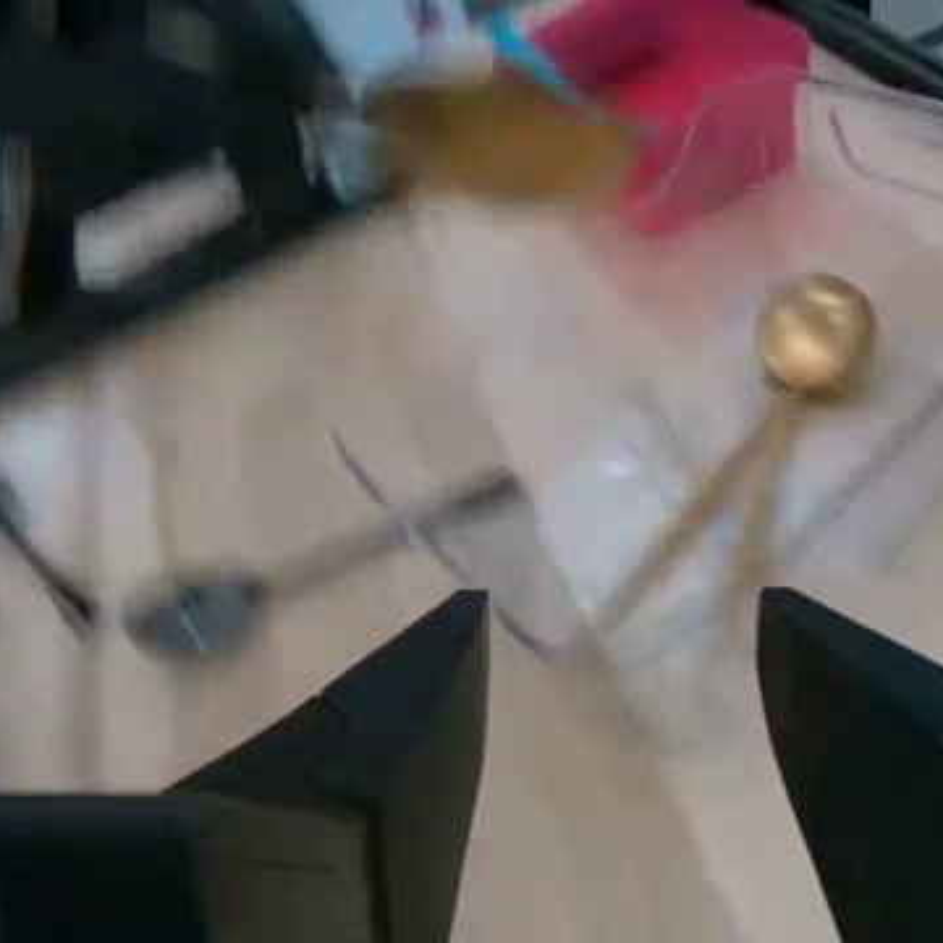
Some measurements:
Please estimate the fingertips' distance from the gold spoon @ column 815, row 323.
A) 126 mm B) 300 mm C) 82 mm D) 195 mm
B)
